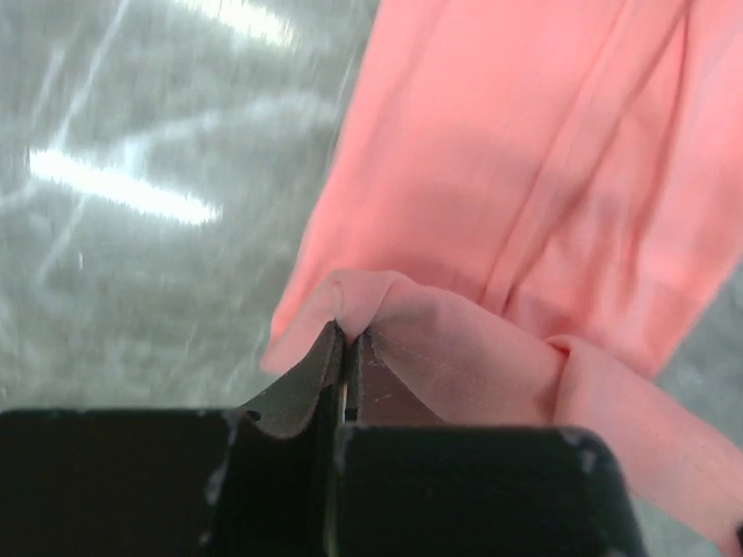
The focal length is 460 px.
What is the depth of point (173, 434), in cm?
3.3
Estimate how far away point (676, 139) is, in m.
0.217
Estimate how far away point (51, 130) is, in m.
0.192
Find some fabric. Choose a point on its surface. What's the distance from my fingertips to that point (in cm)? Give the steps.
Where the fingertips would meet: pixel (351, 335), depth ≈ 14.9 cm
Fabric: pixel (527, 229), depth ≈ 22.7 cm
Ahead = object depth - fingertip depth = 22.7 - 14.9 = 7.8 cm
Right of the fingertips ≈ 8.5 cm
Down from the fingertips ≈ -4.4 cm
Straight-line distance = √(ahead² + right² + down²) = √(7.8² + 8.5² + (-4.4)²) = 12.3 cm
